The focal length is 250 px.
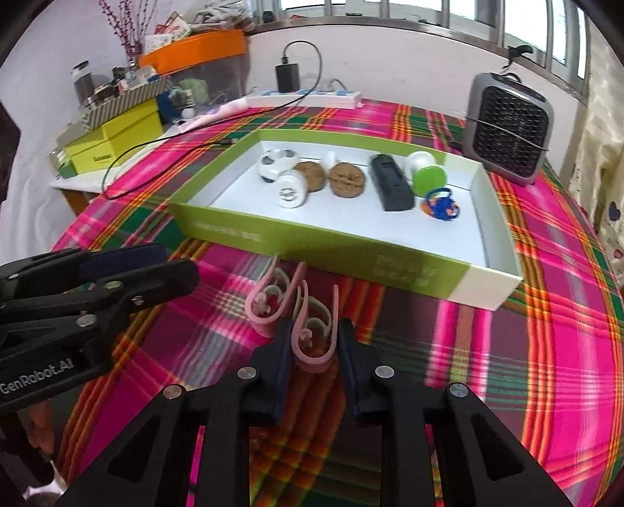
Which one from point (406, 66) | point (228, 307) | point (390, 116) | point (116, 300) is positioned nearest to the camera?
point (116, 300)

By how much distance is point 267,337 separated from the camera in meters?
0.127

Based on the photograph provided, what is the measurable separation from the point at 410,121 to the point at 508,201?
24.6 cm

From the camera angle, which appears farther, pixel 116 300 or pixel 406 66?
pixel 406 66

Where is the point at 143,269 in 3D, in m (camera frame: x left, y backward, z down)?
(0.078, -0.095, 0.007)

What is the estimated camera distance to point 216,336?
0.130 meters

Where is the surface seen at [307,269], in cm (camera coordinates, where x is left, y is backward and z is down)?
(0.3, -15.8, 1.0)

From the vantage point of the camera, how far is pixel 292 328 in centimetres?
10.8

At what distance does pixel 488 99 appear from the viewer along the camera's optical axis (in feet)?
0.622

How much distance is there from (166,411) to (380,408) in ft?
0.214

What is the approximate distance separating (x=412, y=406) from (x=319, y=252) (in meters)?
0.100

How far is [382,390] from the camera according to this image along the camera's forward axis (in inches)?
2.72

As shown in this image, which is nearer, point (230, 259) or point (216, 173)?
point (230, 259)

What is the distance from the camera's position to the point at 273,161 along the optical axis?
0.730ft

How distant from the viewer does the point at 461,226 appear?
0.583 ft

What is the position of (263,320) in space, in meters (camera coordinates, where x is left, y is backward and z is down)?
(0.023, -0.115, 0.032)

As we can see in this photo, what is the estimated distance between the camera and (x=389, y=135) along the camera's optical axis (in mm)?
309

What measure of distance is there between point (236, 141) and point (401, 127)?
24.8cm

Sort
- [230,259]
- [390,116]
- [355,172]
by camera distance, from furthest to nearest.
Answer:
[390,116]
[355,172]
[230,259]

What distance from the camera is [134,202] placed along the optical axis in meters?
0.242

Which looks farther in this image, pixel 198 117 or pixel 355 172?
pixel 198 117

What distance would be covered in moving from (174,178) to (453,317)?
1.059 feet
